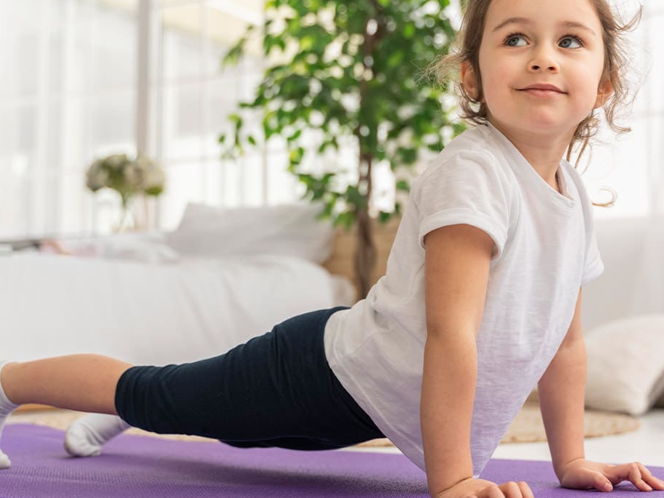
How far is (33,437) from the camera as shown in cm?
177

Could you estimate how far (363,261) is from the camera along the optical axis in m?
3.46

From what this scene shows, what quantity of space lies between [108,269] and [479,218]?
174 centimetres

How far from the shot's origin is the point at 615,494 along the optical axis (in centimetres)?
112

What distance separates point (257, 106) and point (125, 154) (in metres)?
0.81

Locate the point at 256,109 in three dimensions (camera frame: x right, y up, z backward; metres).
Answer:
(-0.30, 0.55, -4.03)

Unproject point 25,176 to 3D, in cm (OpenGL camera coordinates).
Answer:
(-151, 36, -498)

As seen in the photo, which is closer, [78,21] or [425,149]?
[425,149]

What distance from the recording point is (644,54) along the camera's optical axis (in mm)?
3057

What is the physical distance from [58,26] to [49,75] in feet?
0.79

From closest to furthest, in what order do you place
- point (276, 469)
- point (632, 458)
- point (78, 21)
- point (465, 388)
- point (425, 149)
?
1. point (465, 388)
2. point (276, 469)
3. point (632, 458)
4. point (425, 149)
5. point (78, 21)

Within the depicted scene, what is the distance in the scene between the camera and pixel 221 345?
9.15 ft

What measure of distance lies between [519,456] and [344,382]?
646 millimetres

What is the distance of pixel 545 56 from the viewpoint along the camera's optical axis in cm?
106

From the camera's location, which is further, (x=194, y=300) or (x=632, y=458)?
(x=194, y=300)

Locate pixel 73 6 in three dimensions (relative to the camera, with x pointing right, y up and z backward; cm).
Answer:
(-124, 116, -486)

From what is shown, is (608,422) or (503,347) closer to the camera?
(503,347)

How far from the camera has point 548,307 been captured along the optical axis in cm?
109

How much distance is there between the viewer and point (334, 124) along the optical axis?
402cm

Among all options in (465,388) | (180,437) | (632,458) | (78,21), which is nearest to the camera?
(465,388)

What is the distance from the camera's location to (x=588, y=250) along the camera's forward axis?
121 centimetres

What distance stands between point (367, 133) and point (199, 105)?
1.33 meters

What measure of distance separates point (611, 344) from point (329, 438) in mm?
1573
